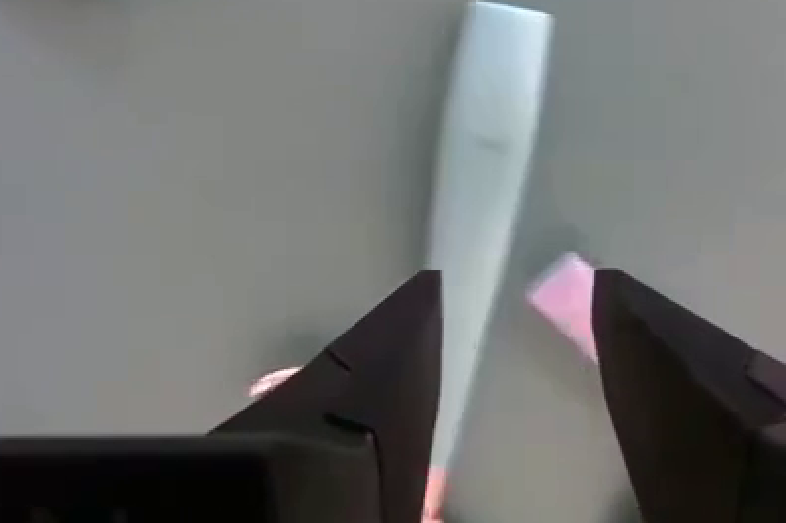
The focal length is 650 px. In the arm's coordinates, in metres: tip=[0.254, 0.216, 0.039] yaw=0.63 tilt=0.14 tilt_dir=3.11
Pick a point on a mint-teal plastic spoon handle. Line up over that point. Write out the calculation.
Mint-teal plastic spoon handle: pixel (486, 141)
Going straight down, the gripper lands at: (540, 236)
Gap right in the image ≈ -0.012 m
Gap up in the image ≈ 0.022 m
Image right, in the arm's axes = (cos(yaw), sin(yaw)) = (cos(0.63), sin(0.63)) = (0.808, 0.589)
Image up, in the arm's axes = (-sin(yaw), cos(yaw)) = (-0.589, 0.808)
Move = gap right × image right + gap up × image up = -0.012 × (0.808, 0.589) + 0.022 × (-0.589, 0.808) = (-0.023, 0.011) m
Target = tip + move = (0.254, 0.216) + (-0.023, 0.011) = (0.231, 0.227) m
Length of the move = √((-0.023)² + 0.011²) = 0.025 m
Lined up to begin with (within 0.02 m)? 0.025 ≥ 0.02, so no
